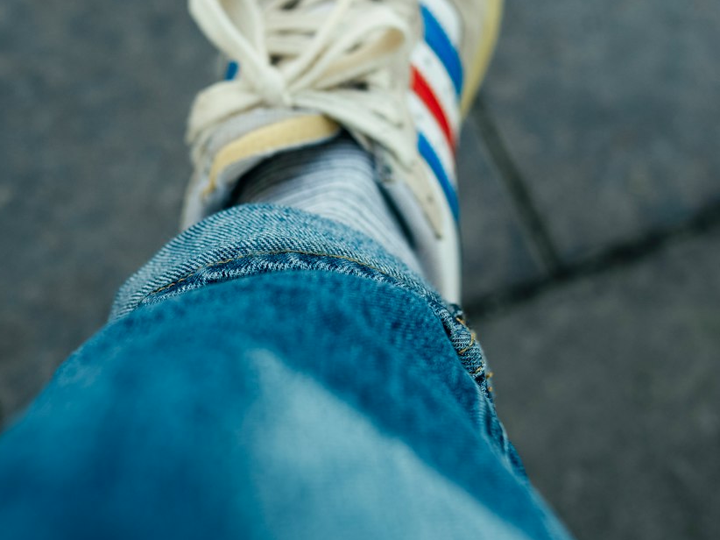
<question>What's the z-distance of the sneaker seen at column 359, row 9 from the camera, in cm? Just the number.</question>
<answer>61.8</answer>
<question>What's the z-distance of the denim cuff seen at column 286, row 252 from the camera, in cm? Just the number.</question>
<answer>43.4</answer>
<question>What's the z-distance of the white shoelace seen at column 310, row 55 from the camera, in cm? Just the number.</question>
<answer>57.8</answer>
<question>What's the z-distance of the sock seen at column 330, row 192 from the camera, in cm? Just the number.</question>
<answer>52.7</answer>
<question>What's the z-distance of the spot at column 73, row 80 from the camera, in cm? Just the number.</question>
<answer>70.2</answer>
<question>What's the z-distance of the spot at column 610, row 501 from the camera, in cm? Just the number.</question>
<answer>67.2</answer>
